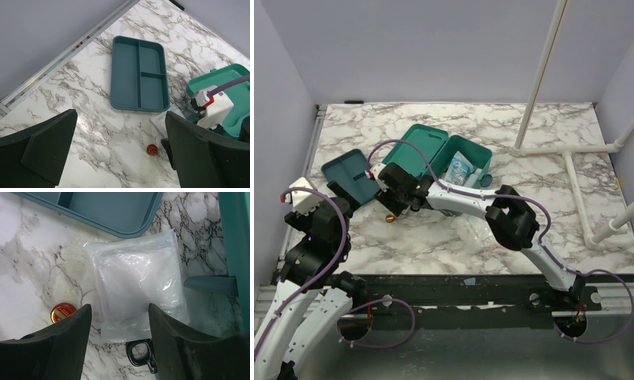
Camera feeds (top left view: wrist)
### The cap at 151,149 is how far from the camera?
14.3 inches

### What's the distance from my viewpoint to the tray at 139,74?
16.5 inches

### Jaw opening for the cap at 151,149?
1.1 inches

